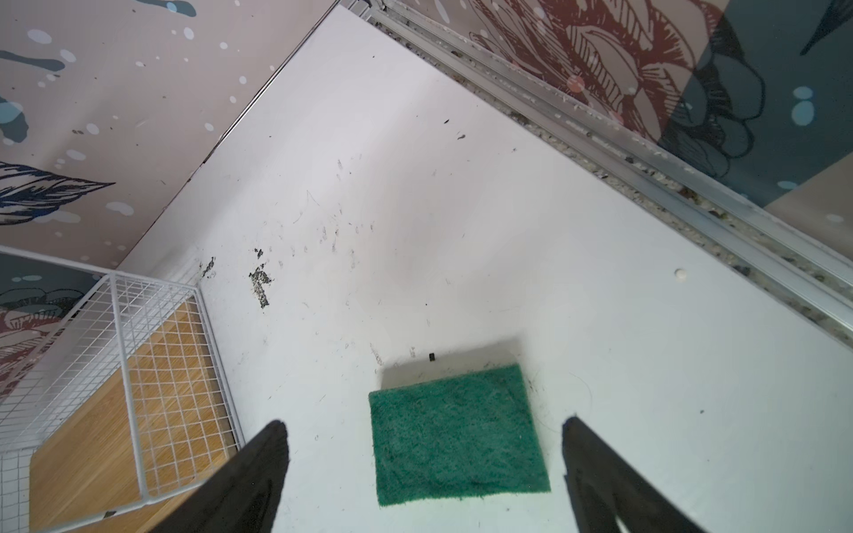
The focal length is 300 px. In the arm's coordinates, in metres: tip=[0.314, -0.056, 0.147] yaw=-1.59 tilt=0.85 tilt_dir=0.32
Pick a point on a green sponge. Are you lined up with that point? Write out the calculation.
Green sponge: at (456, 439)
Spot straight below the gripper: (484, 397)
Error right in the image ≈ -0.021 m
Error up in the image ≈ -0.024 m
Image right, in the arm's axes = (cos(yaw), sin(yaw)) = (cos(-1.59), sin(-1.59)) = (-0.019, -1.000)
Image up, in the arm's axes = (-sin(yaw), cos(yaw)) = (1.000, -0.019)
Move = error right · image right + error up · image up = -0.021 · (-0.019, -1.000) + (-0.024) · (1.000, -0.019) = (-0.024, 0.021) m
New position = tip + move = (0.314, -0.056) + (-0.024, 0.021) = (0.290, -0.035) m
Distance to move = √((-0.024)² + 0.021²) = 0.032 m
Lined up (within 0.02 m)? 0.032 ≥ 0.02, so no
